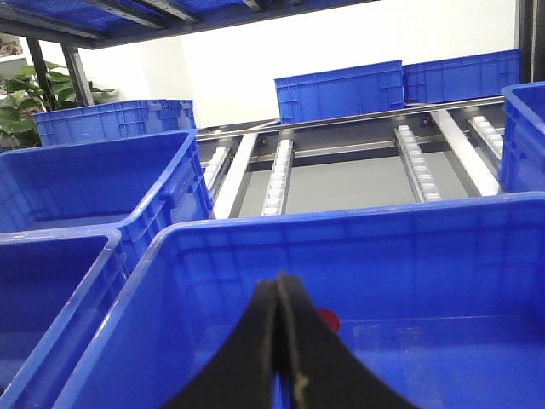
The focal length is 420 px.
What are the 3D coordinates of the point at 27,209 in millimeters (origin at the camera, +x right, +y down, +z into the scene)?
(-516, 31, 901)

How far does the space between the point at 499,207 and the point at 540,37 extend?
1703 mm

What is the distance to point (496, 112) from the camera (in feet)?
3.446

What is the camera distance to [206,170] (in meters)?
1.021

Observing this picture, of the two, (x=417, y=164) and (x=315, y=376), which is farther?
(x=417, y=164)

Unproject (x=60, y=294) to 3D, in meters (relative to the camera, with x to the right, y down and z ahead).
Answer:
(-0.280, 0.133, 0.565)

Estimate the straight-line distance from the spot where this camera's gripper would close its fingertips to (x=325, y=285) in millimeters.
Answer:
398

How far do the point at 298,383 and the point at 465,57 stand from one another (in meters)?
1.919

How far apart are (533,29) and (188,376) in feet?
6.270

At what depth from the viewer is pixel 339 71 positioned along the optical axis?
1.446 m

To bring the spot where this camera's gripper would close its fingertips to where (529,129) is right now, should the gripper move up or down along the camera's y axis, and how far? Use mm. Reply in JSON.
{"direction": "up", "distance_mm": 124}

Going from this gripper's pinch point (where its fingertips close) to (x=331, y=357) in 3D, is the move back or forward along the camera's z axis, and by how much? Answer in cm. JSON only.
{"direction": "back", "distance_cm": 4.1}

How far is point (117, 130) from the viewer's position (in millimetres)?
1575

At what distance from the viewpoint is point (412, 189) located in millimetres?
831

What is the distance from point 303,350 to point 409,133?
103.7 cm

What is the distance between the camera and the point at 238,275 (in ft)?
1.672

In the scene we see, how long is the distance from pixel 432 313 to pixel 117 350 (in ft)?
1.167

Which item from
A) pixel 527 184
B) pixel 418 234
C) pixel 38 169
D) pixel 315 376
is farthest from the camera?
pixel 38 169

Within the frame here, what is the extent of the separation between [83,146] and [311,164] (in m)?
0.565

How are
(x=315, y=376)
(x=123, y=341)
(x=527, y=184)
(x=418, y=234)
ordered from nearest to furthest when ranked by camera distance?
(x=315, y=376) → (x=123, y=341) → (x=418, y=234) → (x=527, y=184)

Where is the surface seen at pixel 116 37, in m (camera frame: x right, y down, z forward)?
(-0.770, -0.790, 2.119)

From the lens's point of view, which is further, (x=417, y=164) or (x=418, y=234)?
(x=417, y=164)

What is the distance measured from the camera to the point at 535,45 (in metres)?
1.743

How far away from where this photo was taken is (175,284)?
49.4cm

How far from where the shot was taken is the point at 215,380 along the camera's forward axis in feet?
0.227

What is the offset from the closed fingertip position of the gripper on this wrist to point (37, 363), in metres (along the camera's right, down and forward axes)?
(-0.194, 0.107, 0.232)

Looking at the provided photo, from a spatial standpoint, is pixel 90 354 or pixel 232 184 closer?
pixel 90 354
